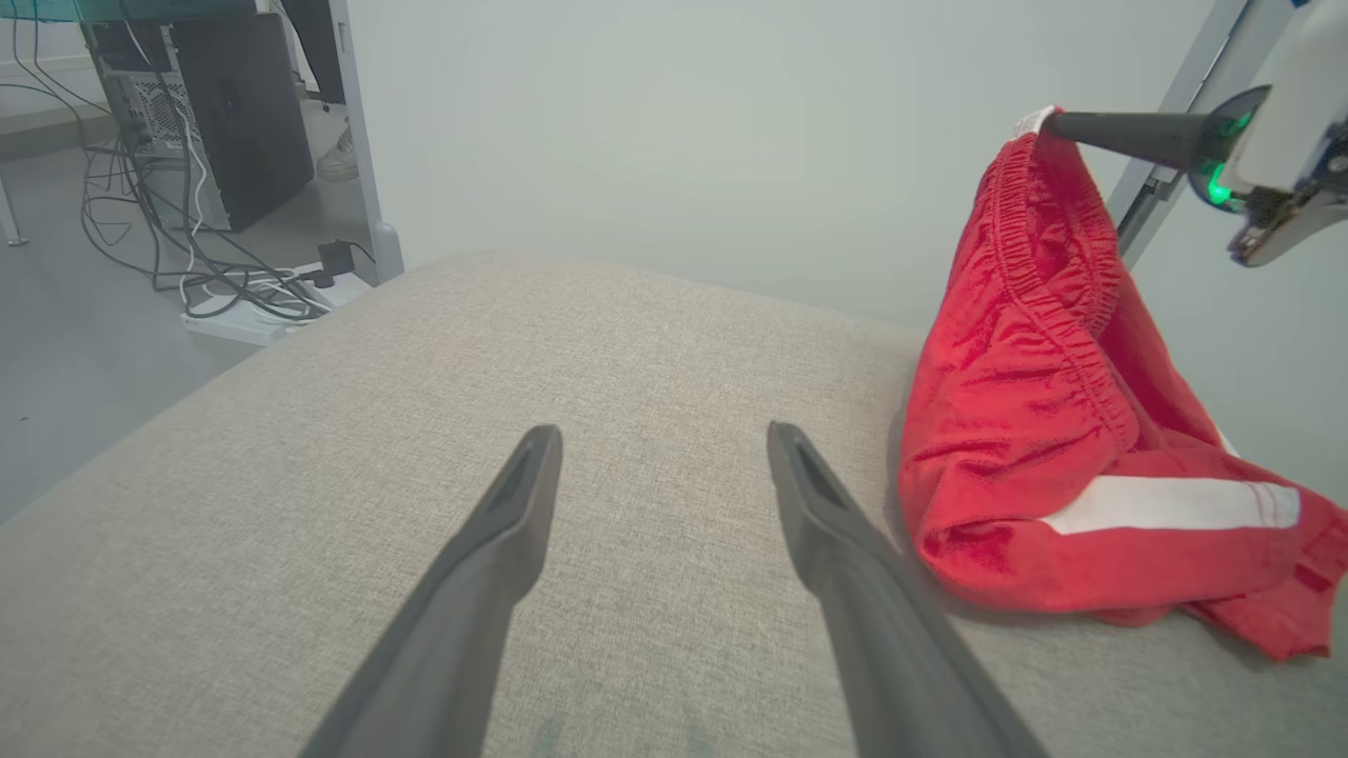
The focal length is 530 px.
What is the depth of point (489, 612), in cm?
7.0
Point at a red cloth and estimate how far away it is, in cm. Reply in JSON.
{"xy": [1083, 503], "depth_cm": 22.8}
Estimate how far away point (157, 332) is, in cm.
99.6
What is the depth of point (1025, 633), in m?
0.21
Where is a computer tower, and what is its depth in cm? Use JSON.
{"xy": [250, 133], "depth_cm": 134.5}
